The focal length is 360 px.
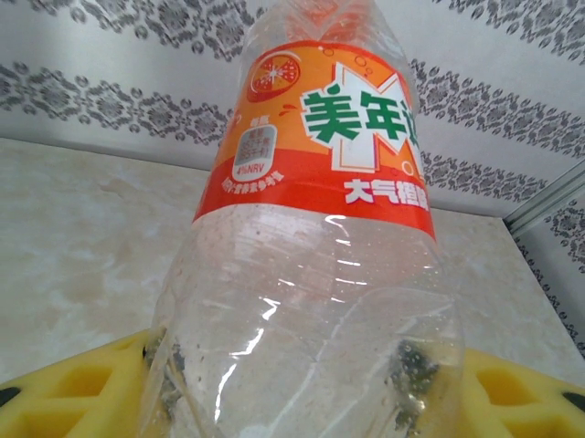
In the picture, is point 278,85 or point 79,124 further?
point 79,124

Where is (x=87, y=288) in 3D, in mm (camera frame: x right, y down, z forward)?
(-210, 71, 377)

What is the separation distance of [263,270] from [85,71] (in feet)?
1.478

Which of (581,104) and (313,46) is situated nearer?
(313,46)

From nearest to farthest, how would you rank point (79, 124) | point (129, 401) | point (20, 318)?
point (129, 401) < point (20, 318) < point (79, 124)

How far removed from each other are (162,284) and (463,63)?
1.548 ft

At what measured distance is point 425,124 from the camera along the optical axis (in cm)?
54.5

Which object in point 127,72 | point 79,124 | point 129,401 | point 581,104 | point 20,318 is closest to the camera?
point 129,401

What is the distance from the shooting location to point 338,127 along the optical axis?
6.9cm

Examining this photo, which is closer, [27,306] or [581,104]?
[27,306]

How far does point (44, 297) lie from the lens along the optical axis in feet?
1.173

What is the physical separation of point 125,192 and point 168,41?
193 mm

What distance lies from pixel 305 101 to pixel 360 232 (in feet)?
0.094

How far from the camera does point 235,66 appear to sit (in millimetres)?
429

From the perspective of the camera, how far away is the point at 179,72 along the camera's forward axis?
0.425 meters

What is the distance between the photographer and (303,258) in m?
0.061

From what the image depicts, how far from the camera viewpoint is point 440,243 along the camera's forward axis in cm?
63.6

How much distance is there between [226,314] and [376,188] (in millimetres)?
35

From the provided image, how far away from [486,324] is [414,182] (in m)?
0.588

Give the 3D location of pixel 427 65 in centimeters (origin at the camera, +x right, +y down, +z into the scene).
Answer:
(18.3, -20.4, 46.3)

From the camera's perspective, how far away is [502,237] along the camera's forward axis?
2.360 ft

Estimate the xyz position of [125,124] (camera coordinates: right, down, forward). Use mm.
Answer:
(-211, -128, 470)

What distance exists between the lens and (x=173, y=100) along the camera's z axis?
45.3 centimetres
